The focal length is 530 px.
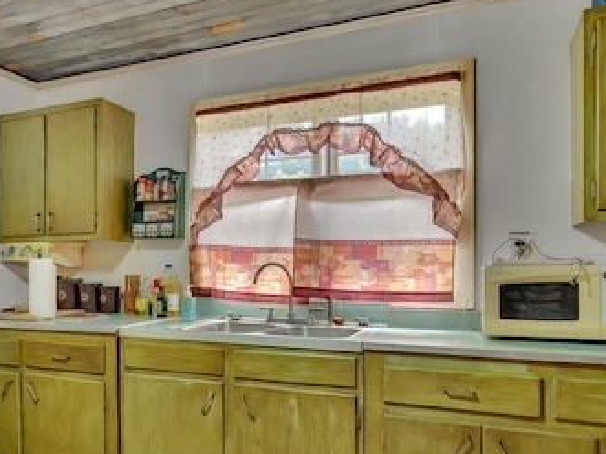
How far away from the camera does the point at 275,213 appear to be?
111 inches

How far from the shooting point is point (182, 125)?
3143 millimetres

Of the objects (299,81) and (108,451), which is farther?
(299,81)

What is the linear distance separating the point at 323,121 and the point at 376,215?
1.82ft

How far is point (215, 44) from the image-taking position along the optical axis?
3082 mm

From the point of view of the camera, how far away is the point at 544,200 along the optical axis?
250cm

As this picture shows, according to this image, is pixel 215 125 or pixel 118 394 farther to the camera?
pixel 215 125

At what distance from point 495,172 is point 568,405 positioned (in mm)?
1131

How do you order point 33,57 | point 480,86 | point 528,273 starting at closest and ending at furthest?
point 528,273 → point 480,86 → point 33,57

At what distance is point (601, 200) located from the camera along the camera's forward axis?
2155 mm

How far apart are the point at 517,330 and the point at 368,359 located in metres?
0.58

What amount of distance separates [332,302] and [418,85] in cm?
113

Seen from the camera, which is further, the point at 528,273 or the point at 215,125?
the point at 215,125

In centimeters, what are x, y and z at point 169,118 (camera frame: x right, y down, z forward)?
(-82, -65, 318)

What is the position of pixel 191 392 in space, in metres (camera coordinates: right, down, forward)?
(-0.51, 0.75, 2.25)

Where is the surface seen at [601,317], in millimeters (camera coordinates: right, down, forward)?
(1065, 338, 2008)

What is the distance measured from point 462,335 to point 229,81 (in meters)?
1.87

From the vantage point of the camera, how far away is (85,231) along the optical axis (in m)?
2.94

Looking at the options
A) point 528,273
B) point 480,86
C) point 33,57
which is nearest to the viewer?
point 528,273

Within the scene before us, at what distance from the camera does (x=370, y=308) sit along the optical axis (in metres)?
2.64

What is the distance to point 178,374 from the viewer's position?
2.28 meters

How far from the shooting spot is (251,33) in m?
2.96

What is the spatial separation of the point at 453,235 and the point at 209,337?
1.22 meters
